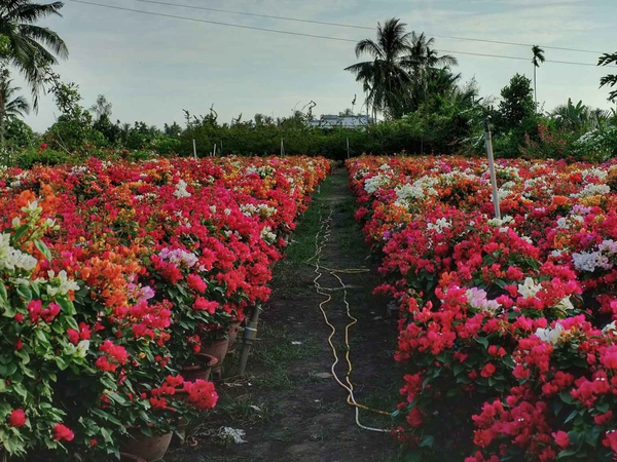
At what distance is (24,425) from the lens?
2658 millimetres

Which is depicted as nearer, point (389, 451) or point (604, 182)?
point (389, 451)

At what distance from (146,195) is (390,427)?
3991 millimetres

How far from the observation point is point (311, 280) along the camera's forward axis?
8.74 meters

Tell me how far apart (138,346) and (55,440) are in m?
0.78

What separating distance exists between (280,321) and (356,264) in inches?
113

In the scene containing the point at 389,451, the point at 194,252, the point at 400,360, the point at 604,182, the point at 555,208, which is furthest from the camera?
the point at 604,182

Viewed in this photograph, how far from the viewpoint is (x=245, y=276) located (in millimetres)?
5781

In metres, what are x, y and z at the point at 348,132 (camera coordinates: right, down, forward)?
(1.82, -4.50, 32.18)

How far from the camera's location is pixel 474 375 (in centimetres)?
295

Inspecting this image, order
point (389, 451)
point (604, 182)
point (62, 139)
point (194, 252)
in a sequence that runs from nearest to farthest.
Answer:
point (389, 451) → point (194, 252) → point (604, 182) → point (62, 139)

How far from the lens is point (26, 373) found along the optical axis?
2597 mm

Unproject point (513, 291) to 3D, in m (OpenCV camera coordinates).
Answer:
(1.05, 0.31, 3.56)

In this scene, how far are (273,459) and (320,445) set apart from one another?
1.06ft

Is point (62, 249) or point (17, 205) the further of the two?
point (62, 249)

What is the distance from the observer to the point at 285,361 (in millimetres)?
5800

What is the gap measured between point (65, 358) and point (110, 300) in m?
0.50

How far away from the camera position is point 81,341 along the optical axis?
288 centimetres

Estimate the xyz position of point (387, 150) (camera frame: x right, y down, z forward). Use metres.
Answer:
(3.37, -3.46, 30.05)

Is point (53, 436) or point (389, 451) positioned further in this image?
point (389, 451)

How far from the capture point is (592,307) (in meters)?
4.31

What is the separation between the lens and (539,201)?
721 cm

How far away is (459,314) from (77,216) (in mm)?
3064
